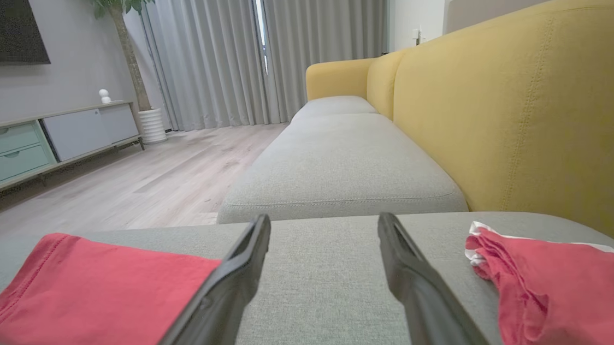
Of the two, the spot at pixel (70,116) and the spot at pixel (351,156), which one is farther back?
The spot at pixel (70,116)

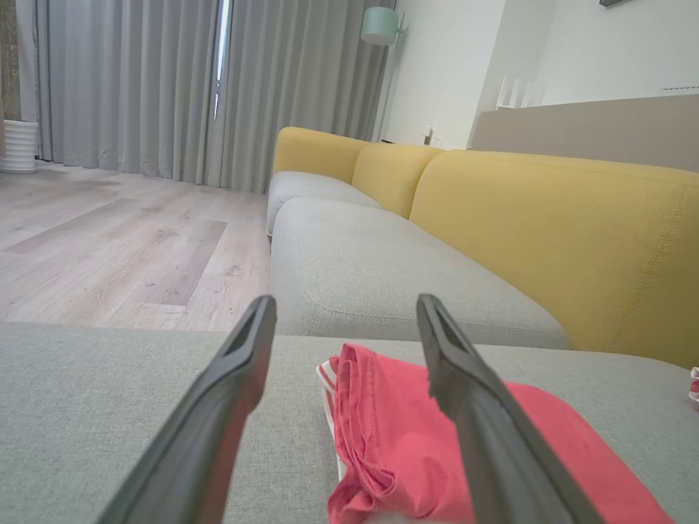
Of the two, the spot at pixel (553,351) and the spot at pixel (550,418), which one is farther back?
The spot at pixel (553,351)

